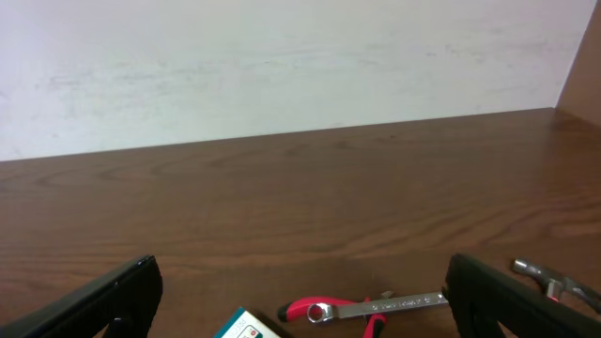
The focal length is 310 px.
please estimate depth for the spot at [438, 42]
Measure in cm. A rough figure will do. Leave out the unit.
55
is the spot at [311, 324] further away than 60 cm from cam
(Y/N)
N
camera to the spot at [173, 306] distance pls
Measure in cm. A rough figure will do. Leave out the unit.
29
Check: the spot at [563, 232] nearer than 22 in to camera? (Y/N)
Y
